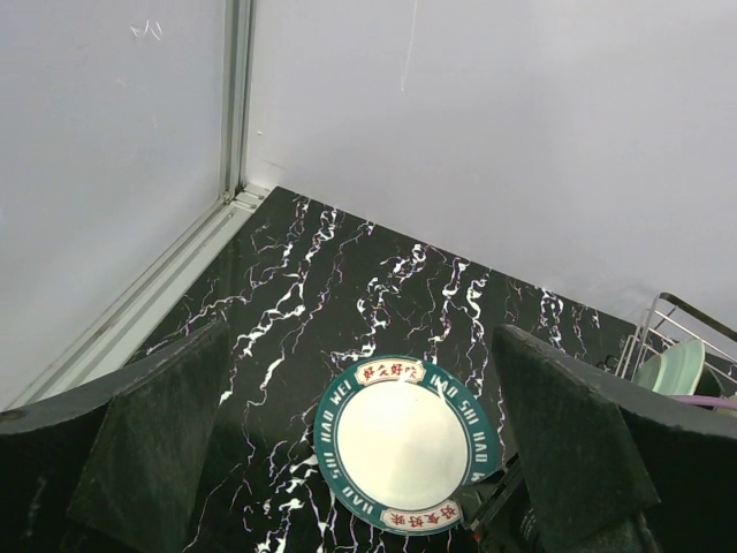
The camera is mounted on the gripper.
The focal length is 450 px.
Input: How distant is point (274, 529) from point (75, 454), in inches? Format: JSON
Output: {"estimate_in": 15.9}
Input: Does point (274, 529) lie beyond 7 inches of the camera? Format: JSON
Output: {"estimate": true}
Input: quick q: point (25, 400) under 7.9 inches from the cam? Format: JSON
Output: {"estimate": false}
